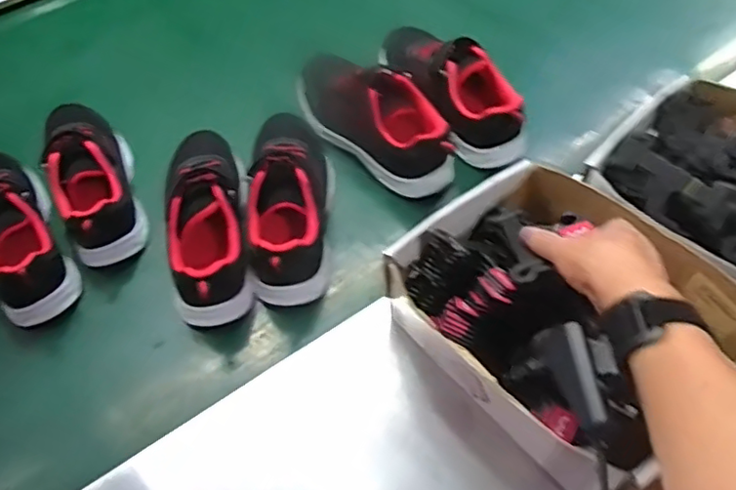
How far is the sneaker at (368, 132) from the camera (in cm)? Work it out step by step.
Edge pixels: (306, 61), (454, 177)
Real span across the line of sight ≈ 21.8 cm
Apparent span = √((454 − 306)² + (177 − 61)²) = 188 px
Focal length ≈ 600 px
Depth = focal length × real span ÷ apparent span = 600 × 21.8 ÷ 188 = 69.6 cm
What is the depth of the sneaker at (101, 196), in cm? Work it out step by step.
Edge pixels: (67, 103), (117, 264)
Real span across the line of sight ≈ 19.1 cm
Apparent span = √((117 − 67)² + (264 − 103)²) = 169 px
Depth = focal length × real span ÷ apparent span = 600 × 19.1 ÷ 169 = 67.8 cm
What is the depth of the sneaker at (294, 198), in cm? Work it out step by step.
Edge pixels: (290, 113), (283, 307)
Real span across the line of sight ≈ 20.5 cm
Apparent span = √((290 − 283)² + (307 − 113)²) = 194 px
Depth = focal length × real span ÷ apparent span = 600 × 20.5 ÷ 194 = 63.4 cm
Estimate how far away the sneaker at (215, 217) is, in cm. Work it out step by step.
Edge pixels: (194, 131), (216, 326)
Real span across the line of sight ≈ 20.5 cm
Apparent span = √((216 − 194)² + (326 − 131)²) = 196 px
Depth = focal length × real span ÷ apparent span = 600 × 20.5 ÷ 196 = 62.8 cm
